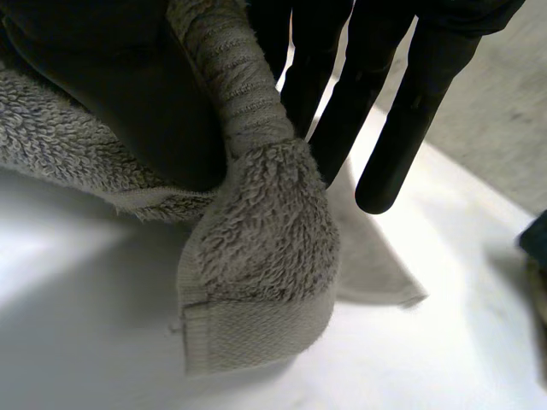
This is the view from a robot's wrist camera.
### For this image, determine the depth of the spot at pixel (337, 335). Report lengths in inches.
6.1 inches

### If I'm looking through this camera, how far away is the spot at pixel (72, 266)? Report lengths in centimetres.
12.1 centimetres

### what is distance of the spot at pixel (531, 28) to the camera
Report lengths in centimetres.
47.0 centimetres

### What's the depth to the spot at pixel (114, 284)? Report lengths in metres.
0.124 metres

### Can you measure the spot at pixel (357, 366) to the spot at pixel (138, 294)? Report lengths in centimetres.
9.9 centimetres

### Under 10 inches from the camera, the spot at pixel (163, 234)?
Yes

